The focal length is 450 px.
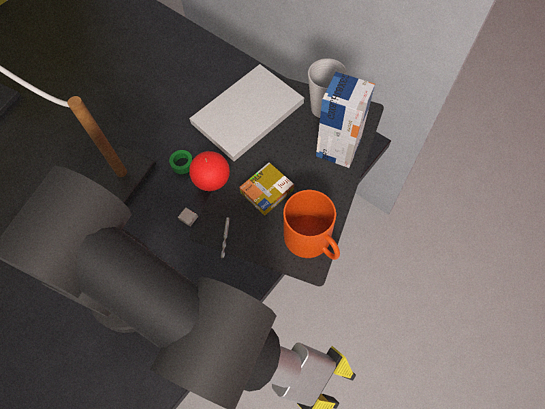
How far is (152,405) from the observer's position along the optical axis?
0.749m

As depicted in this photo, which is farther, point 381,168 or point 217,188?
point 381,168

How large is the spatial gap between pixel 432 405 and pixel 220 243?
117.5 cm

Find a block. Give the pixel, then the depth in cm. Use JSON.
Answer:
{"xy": [188, 217], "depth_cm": 88.3}

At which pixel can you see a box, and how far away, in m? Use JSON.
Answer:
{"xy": [343, 118], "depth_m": 0.801}

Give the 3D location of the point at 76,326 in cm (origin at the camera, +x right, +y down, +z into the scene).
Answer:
(-35.6, 22.2, 81.0)

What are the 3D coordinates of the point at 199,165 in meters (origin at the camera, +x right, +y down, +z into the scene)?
(-0.142, -0.076, 0.865)

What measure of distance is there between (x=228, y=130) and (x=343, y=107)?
0.941ft

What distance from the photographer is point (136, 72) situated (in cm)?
106.9

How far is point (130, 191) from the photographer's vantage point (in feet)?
2.990

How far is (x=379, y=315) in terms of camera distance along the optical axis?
68.16 inches

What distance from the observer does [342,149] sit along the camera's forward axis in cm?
88.7

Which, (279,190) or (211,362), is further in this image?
(279,190)

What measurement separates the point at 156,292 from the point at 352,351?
134.0cm

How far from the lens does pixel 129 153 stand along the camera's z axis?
0.952m

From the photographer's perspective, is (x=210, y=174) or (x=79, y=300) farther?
(x=210, y=174)

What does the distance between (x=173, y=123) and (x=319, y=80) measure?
0.338 m

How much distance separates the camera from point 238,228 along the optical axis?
2.899ft

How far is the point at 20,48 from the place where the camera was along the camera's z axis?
1.114 meters
